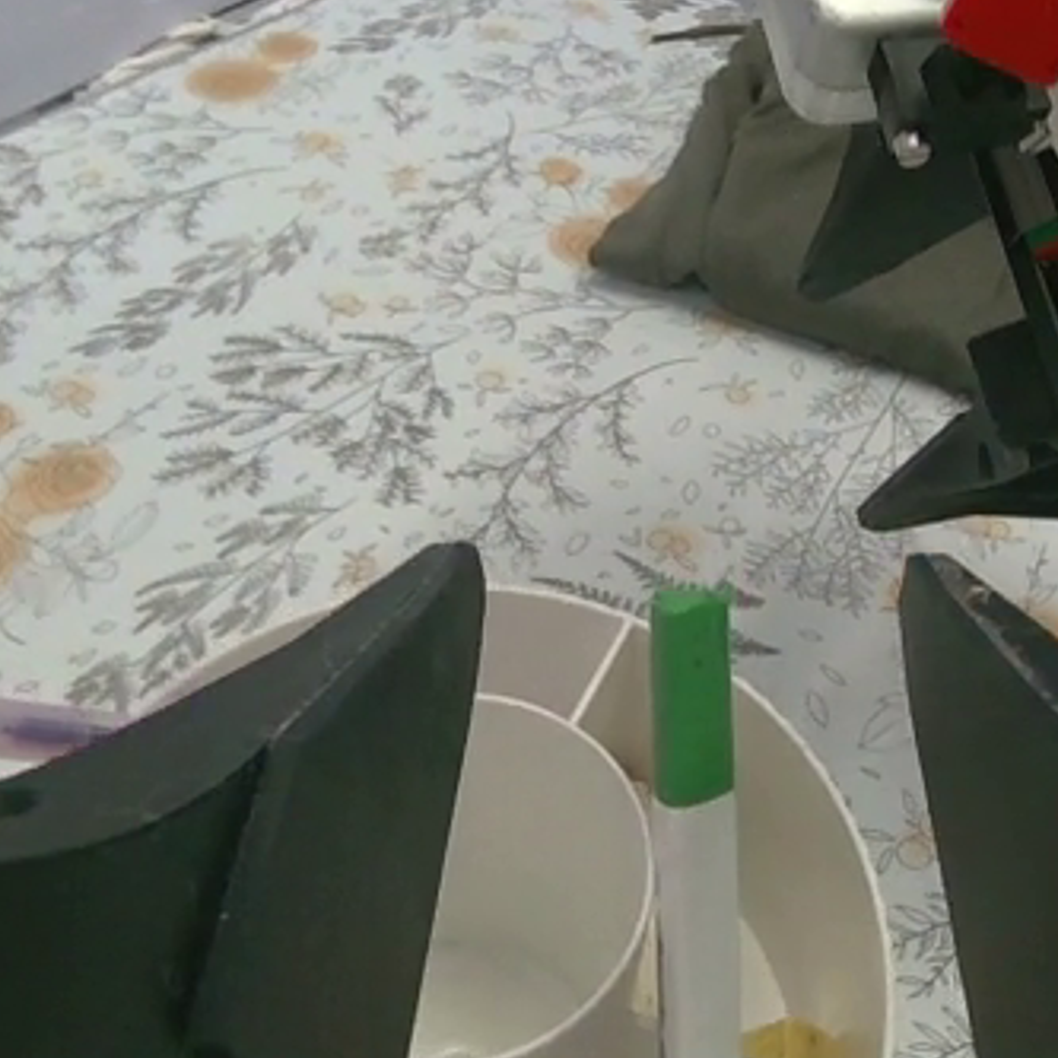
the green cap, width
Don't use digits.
One centimetre
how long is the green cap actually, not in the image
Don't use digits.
Three centimetres
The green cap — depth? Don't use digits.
Eighteen centimetres
